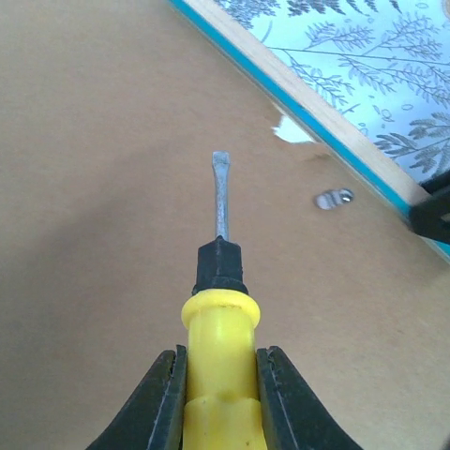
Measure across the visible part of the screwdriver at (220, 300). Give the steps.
Physical size ≈ 1.6 cm
Endpoints: (186, 301), (253, 300)
Apparent size = √((253 − 186)² + (301 − 300)²) = 67 px
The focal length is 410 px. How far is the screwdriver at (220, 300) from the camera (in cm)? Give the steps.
Distance = focal length × physical size / apparent size = 410 × 1.6 / 67 = 9.8 cm
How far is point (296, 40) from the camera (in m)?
0.258
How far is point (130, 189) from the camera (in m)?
0.202
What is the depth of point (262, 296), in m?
0.196
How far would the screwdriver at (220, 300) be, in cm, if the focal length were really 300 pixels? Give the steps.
Distance = focal length × physical size / apparent size = 300 × 1.6 / 67 = 7.2 cm
